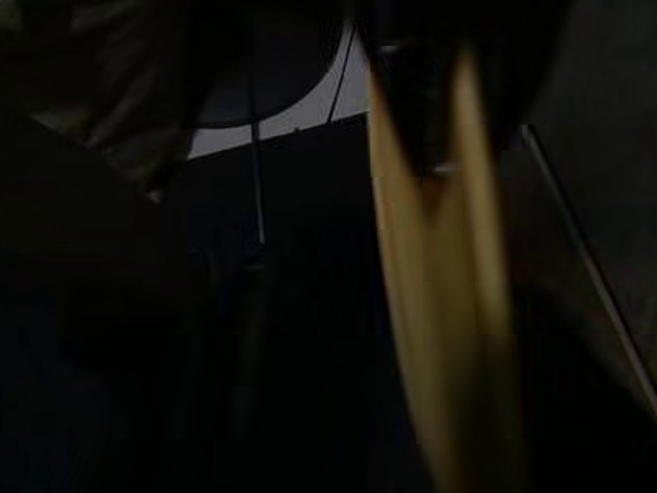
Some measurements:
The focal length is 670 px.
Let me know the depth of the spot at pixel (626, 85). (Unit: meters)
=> about 0.349 meters
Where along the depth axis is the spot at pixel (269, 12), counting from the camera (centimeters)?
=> about 91.1 centimeters
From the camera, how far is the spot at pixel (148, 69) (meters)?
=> about 0.739 meters
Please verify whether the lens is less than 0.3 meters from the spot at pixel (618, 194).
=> no
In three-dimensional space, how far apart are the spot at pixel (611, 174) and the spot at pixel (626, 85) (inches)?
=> about 2.4 inches
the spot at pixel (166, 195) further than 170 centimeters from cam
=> no
